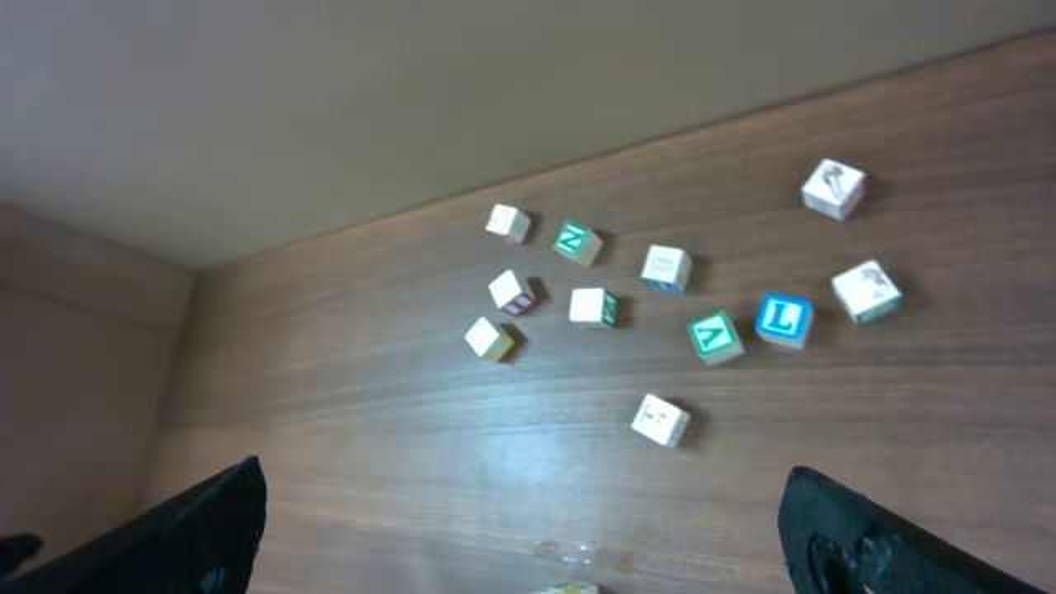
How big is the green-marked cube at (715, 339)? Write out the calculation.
Actual size ≈ 3.6 cm
Endpoints: (706, 318), (725, 360)
Size in pixels = √((725 - 706)² + (360 - 318)²) = 46 px
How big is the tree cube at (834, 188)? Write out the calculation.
Actual size ≈ 4.0 cm
Endpoints: (809, 178), (860, 199)
Size in pixels = √((860 - 809)² + (199 - 178)²) = 55 px
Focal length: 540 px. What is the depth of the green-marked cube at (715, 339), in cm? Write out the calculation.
Depth = focal length · actual size / size in pixels = 540 · 3.6 / 46 = 42.3 cm
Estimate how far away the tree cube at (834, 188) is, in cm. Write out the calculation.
Depth = focal length · actual size / size in pixels = 540 · 4.0 / 55 = 39.3 cm
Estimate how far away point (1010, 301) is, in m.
0.347
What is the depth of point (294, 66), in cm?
46.0
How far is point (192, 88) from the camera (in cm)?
49.2
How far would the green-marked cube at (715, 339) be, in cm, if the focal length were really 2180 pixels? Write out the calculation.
Depth = focal length · actual size / size in pixels = 2180 · 3.6 / 46 = 170.6 cm
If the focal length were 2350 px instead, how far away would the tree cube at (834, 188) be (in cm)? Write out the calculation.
Depth = focal length · actual size / size in pixels = 2350 · 4.0 / 55 = 170.9 cm
